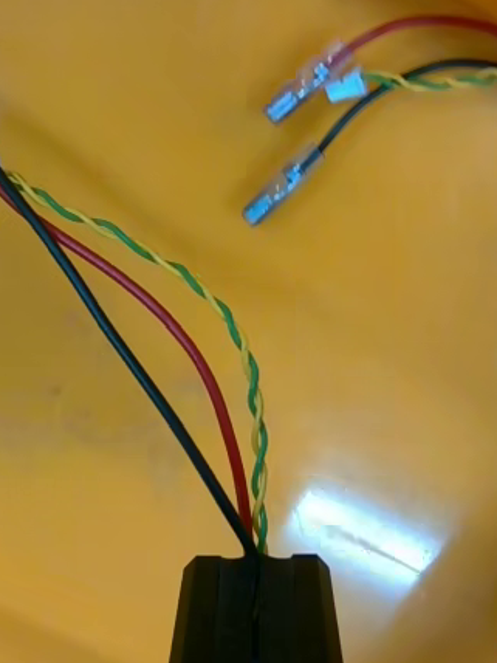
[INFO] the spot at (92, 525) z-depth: 0.194 m
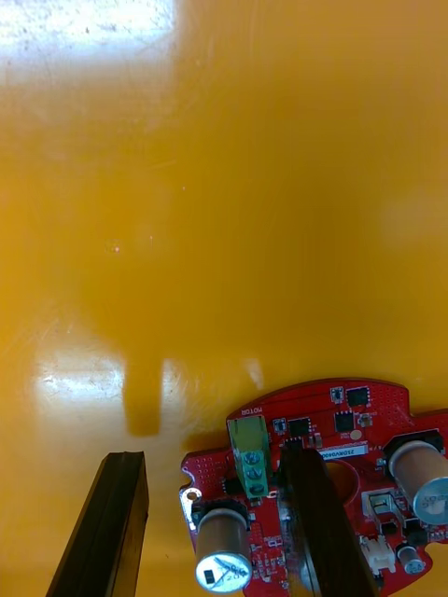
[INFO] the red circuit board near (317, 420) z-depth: 0.109 m
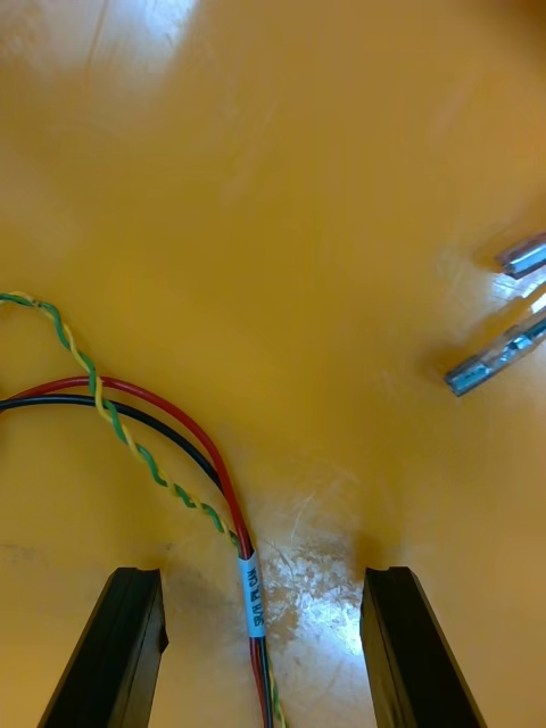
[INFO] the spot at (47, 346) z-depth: 0.091 m
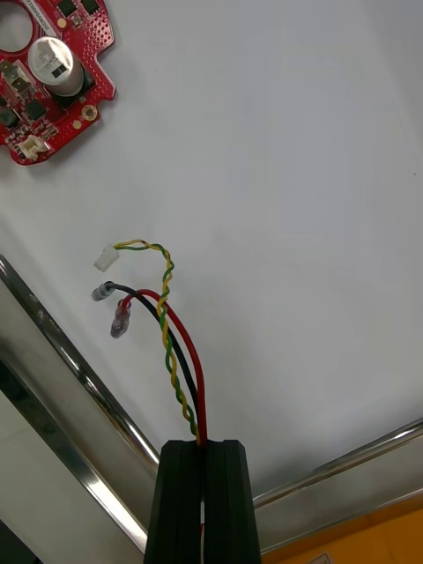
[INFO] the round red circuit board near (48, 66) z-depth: 0.121 m
